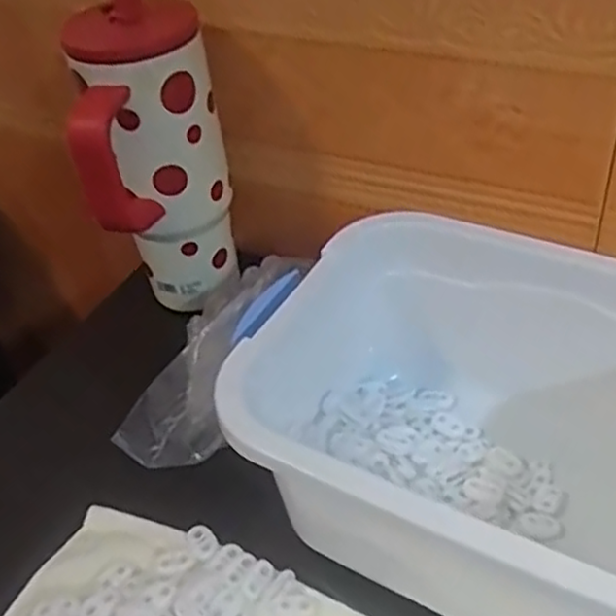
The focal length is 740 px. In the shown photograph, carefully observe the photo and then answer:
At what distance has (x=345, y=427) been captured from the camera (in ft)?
1.41

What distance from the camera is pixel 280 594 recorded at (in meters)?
0.39

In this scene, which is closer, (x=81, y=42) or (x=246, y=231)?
(x=81, y=42)

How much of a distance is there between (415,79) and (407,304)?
14.7 centimetres

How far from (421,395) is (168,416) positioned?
0.17 metres

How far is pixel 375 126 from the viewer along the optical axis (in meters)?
0.52

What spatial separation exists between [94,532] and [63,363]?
0.15 metres

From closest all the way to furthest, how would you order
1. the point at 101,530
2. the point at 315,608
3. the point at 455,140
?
1. the point at 315,608
2. the point at 101,530
3. the point at 455,140

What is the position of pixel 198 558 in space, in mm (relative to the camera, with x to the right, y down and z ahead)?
(-62, 142, 414)

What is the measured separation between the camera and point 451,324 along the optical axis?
1.538 ft

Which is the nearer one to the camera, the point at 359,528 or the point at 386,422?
the point at 359,528

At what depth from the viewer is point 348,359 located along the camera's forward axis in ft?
1.53

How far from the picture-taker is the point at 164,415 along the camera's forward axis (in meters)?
0.41

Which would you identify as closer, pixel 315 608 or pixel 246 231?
pixel 315 608

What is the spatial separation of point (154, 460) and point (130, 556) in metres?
0.06

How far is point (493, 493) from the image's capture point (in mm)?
411

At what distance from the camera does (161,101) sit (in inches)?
18.08

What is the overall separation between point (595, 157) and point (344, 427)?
0.711ft

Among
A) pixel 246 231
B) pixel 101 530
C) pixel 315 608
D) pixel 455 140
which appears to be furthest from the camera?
pixel 246 231

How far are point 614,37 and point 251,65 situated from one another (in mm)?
236

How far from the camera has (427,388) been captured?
0.49 metres

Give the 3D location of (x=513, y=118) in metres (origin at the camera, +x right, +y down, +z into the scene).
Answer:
(0.124, -0.114, 0.444)

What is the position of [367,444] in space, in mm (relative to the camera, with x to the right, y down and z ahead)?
(34, 78, 420)
